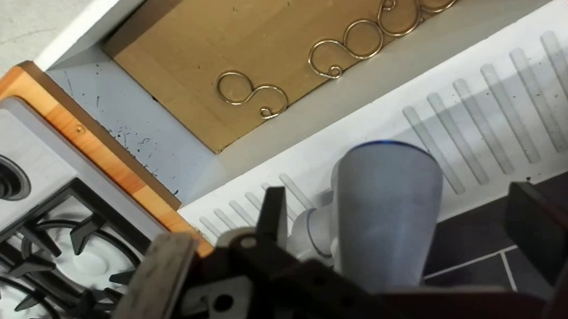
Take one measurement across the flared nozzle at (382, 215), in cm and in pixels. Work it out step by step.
True span ≈ 6.4 cm
Edges: (335, 217), (438, 214)
Span in the image = √((438 − 335)² + (217 − 214)²) = 103 px
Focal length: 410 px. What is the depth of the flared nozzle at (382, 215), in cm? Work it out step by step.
Distance = focal length × true span / span in the image = 410 × 6.4 / 103 = 25.5 cm
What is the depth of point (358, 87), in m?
0.318
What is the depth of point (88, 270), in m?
0.377
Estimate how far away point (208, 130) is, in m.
0.420
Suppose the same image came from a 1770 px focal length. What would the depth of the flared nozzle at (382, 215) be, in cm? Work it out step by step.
Distance = focal length × true span / span in the image = 1770 × 6.4 / 103 = 110.0 cm
